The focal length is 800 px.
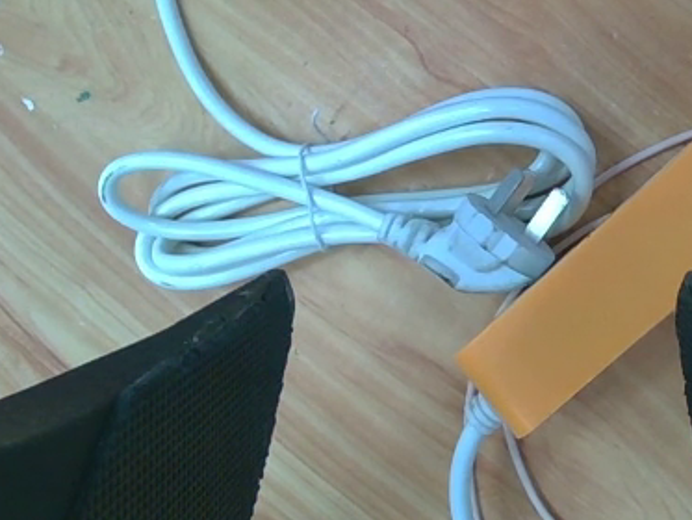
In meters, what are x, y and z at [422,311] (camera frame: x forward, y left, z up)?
(0.292, -0.028, -0.018)

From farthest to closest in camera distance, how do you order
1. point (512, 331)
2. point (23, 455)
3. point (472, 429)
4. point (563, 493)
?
point (563, 493), point (472, 429), point (512, 331), point (23, 455)

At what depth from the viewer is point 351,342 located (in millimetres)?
302

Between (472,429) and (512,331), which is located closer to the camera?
(512,331)

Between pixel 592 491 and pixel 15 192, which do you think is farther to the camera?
pixel 15 192

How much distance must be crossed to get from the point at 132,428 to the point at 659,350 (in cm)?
20.9

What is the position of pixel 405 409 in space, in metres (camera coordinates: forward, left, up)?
(0.296, -0.023, -0.054)

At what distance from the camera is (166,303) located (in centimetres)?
33.0

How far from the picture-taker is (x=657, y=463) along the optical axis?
263 mm

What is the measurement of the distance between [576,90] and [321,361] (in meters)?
0.136

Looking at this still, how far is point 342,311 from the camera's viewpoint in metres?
0.303

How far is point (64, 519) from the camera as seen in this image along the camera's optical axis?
8.5 cm

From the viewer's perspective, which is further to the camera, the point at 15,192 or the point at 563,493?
the point at 15,192

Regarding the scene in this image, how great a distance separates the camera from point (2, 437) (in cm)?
8.3

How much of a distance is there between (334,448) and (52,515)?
229mm

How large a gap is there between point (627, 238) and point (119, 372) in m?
0.151

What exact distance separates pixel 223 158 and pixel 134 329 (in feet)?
0.247

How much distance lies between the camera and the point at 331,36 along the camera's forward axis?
0.984 ft

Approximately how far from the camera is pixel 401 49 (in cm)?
29.0

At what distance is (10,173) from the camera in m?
0.353

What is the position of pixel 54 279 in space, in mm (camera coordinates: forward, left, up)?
(347, 112, -6)

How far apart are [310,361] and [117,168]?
0.316ft

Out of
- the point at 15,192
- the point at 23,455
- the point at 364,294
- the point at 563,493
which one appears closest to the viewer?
the point at 23,455
